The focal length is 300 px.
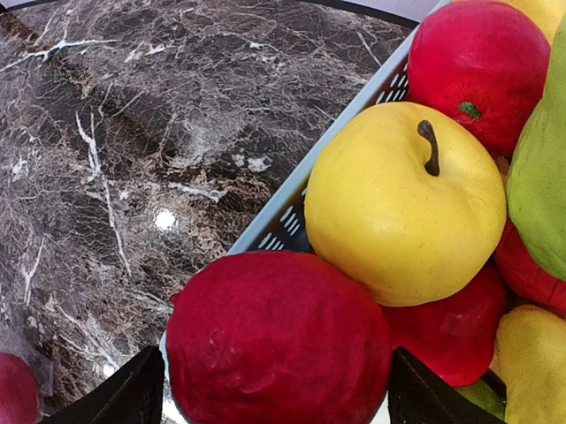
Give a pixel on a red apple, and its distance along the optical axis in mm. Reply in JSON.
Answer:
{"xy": [478, 62], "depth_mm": 86}

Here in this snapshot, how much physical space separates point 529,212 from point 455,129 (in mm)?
41

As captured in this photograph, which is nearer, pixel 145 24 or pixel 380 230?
pixel 380 230

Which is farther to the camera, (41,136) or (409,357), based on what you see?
(41,136)

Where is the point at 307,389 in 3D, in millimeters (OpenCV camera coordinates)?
(7, 40, 60)

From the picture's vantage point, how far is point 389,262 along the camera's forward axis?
3.21 inches

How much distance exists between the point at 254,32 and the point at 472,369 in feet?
0.947

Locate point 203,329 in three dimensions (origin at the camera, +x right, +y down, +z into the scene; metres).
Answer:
(-0.017, 0.029, 0.069)

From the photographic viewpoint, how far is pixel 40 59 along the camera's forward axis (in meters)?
0.269

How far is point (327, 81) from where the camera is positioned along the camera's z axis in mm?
218

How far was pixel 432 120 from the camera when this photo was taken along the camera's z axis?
9.4 centimetres

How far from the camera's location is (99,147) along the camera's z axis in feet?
0.753

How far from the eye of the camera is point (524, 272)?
3.98 inches

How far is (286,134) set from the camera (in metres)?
0.213

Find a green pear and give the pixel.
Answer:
[539,190]

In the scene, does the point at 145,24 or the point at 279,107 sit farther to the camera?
the point at 145,24

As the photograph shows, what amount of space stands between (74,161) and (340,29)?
264 mm

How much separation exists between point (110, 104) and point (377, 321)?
272mm

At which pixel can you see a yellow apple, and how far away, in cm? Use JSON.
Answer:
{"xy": [402, 199], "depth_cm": 7.7}

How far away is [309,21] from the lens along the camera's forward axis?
0.231 meters

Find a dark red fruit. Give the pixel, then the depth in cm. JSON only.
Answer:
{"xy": [279, 340], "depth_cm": 6.4}
